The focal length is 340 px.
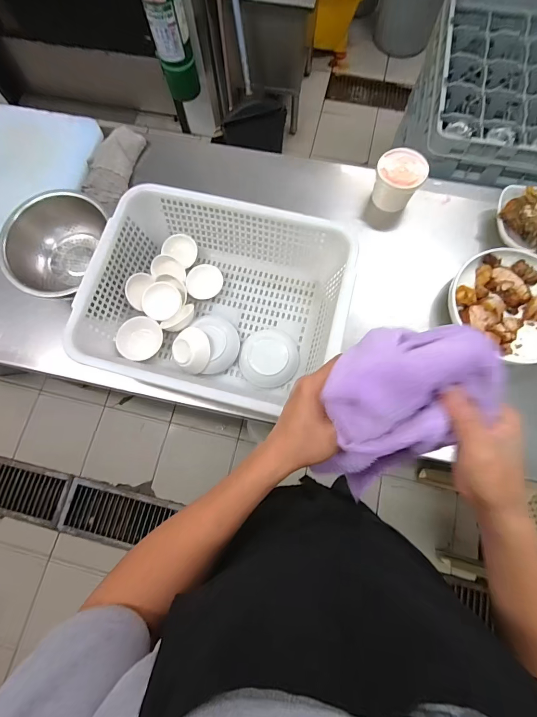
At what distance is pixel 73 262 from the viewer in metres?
0.677

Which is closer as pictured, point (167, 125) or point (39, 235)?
point (39, 235)

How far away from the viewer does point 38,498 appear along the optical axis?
141.3cm

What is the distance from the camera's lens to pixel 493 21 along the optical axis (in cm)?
83.2

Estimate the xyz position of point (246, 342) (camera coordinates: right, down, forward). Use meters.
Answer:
(-0.042, -0.031, 0.651)

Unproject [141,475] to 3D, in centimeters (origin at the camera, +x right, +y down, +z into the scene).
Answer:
(-52.8, 48.8, 142.3)

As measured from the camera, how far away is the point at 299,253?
0.658 m

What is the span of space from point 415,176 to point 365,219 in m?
0.126

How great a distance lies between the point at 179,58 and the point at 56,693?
181.6cm

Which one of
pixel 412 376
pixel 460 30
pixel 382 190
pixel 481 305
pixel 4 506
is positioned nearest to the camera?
pixel 412 376

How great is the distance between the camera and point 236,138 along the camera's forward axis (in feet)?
5.483

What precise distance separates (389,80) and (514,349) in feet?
6.665

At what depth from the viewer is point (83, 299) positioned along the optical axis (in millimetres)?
567

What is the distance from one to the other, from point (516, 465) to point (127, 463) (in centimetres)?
144.6

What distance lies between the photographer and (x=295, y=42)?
1.475 m

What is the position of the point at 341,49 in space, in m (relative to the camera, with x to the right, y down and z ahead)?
(0.407, -1.721, 1.905)

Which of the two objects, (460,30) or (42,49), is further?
(42,49)

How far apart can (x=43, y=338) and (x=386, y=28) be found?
2364 mm

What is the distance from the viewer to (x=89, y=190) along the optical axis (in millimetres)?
738

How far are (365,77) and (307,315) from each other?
2.022 meters

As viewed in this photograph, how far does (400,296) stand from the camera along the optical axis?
71.7 cm

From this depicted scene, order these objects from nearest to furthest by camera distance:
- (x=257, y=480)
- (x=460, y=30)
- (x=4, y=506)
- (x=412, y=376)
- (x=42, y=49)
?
(x=412, y=376) → (x=257, y=480) → (x=460, y=30) → (x=4, y=506) → (x=42, y=49)

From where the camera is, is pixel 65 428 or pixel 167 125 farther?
pixel 167 125
